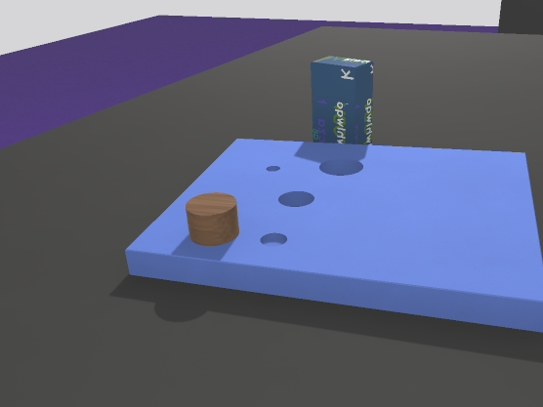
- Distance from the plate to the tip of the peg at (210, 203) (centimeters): 1.8
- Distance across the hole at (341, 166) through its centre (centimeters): 2.9
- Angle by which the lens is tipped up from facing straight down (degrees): 64
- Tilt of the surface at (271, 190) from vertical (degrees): 90
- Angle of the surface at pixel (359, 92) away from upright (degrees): 0
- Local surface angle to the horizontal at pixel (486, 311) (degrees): 90
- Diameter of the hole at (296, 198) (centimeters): 2.2
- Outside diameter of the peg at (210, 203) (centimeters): 2.7
